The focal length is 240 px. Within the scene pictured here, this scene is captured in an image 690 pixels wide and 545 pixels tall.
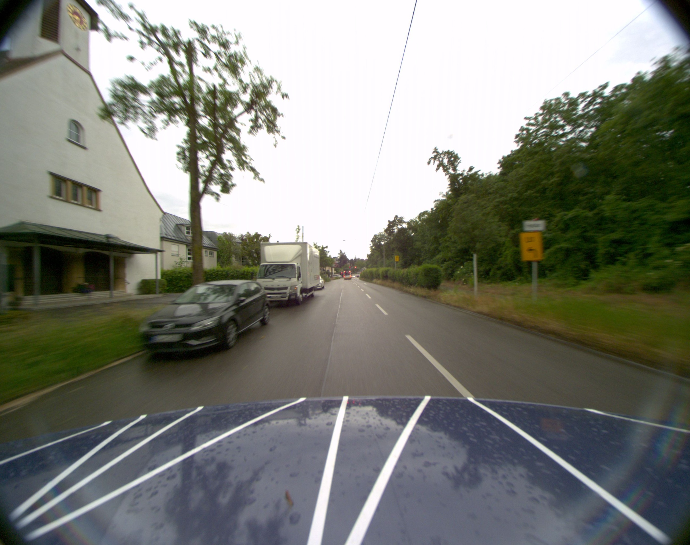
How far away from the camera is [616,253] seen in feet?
39.7

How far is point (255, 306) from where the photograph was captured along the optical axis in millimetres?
6765

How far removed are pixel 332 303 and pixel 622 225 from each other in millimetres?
15581

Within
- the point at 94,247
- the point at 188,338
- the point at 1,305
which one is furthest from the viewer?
the point at 94,247

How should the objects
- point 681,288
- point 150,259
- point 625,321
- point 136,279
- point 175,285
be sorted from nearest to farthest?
point 625,321, point 681,288, point 136,279, point 150,259, point 175,285

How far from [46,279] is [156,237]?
23.9 ft

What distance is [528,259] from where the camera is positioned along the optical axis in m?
7.39

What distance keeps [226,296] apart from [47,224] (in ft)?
39.8

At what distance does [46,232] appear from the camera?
1145 cm

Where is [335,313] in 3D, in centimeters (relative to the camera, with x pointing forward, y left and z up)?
(1024, 48, -160)

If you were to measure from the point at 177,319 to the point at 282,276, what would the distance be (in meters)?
7.78

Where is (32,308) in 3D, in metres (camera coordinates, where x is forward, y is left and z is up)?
(10.52, 13.62, -1.45)

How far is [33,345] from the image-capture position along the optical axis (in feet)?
13.0

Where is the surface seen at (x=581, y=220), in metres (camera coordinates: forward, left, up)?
(13.41, -13.02, 3.03)

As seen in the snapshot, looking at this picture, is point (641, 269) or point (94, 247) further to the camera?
point (94, 247)

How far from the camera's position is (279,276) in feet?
41.5

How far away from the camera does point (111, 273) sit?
13.2m

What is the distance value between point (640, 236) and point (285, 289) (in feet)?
55.3

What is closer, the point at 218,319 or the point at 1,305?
the point at 218,319

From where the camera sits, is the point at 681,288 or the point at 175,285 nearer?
the point at 681,288

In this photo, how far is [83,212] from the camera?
44.2ft

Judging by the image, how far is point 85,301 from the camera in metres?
13.1

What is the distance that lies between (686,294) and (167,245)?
35.8 m
